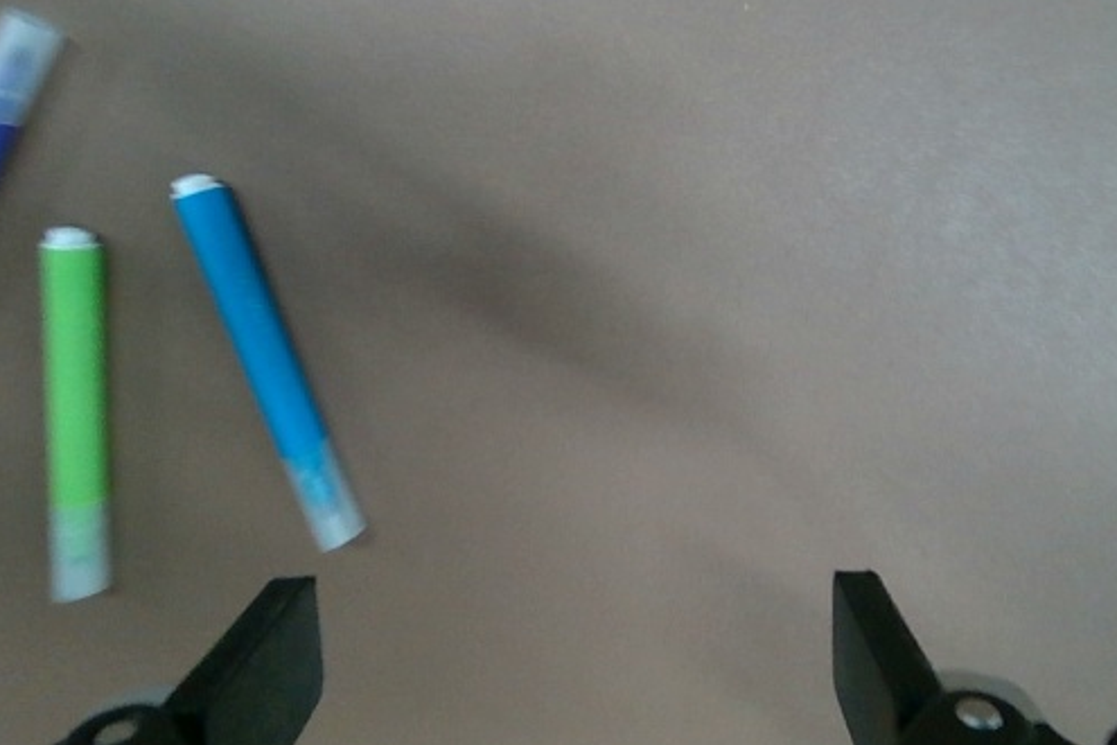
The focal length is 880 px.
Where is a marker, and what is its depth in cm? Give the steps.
Pixel: (210, 217)
Endpoints: (193, 175), (345, 540)
Span in the image = √((345 − 193)² + (540 − 175)²) = 395 px
True span ≈ 13.2 cm
Depth = focal length × true span ÷ span in the image = 880 × 13.2 ÷ 395 = 29.4 cm
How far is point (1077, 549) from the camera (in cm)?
28.4
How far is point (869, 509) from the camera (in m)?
0.29
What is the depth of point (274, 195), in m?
0.29
